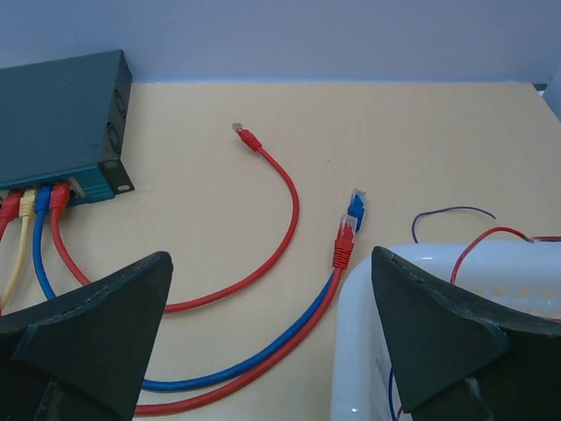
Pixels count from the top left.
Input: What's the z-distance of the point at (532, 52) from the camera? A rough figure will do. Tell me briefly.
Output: Maybe 42 cm.
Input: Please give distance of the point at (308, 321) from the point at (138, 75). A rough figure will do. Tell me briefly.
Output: Somewhere around 48 cm.
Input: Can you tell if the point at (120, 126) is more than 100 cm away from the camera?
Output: no
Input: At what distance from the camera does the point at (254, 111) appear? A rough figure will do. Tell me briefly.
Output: It's about 46 cm away.
